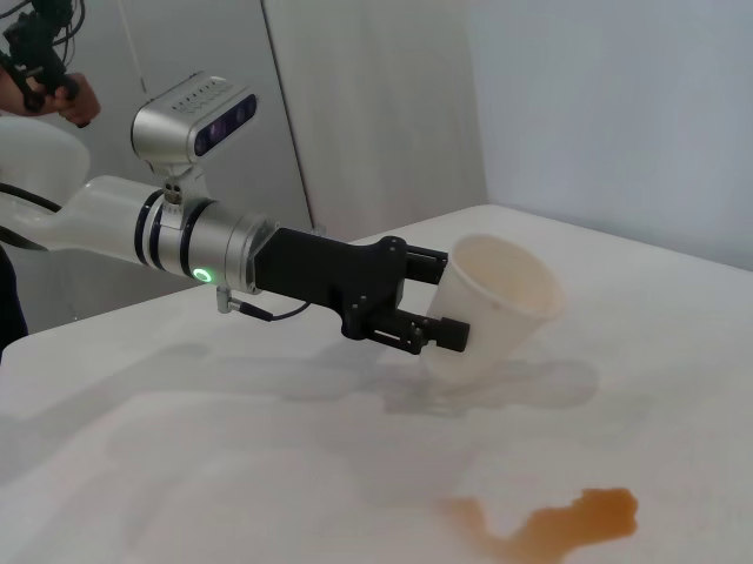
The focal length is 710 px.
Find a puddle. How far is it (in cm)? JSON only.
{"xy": [553, 522], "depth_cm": 34.6}
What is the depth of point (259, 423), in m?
0.484
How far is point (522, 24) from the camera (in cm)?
75.1
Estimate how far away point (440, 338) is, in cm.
43.0
